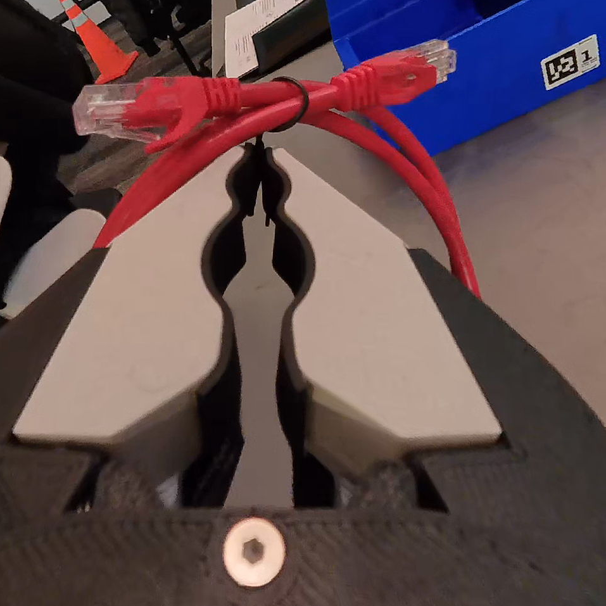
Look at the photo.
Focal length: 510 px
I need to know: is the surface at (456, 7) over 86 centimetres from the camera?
Nope.
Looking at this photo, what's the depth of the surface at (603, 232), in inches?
12.9 inches.
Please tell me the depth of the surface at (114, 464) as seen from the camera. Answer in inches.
2.6 inches.
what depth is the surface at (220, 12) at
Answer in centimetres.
101.0 centimetres.
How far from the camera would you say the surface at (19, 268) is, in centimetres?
17.3 centimetres.
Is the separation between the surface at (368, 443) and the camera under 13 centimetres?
Yep.
